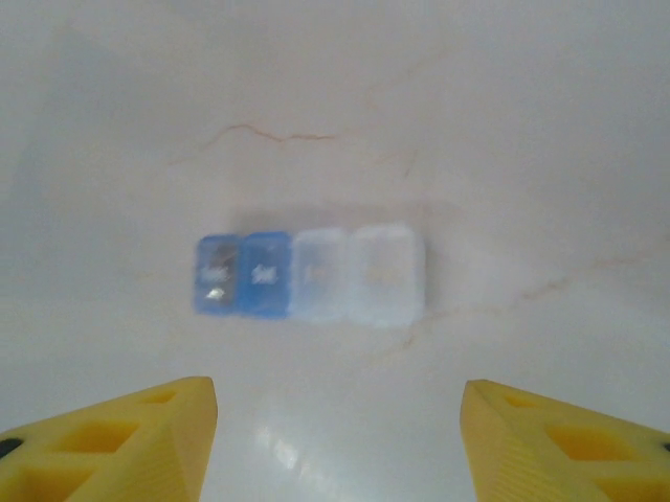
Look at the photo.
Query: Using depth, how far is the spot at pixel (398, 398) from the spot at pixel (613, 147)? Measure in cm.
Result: About 13.1 cm apart.
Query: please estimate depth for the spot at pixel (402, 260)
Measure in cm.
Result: Roughly 16.5 cm.
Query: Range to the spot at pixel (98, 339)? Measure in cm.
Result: It's roughly 27.1 cm from the lens.
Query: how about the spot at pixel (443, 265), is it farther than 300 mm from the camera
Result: No.
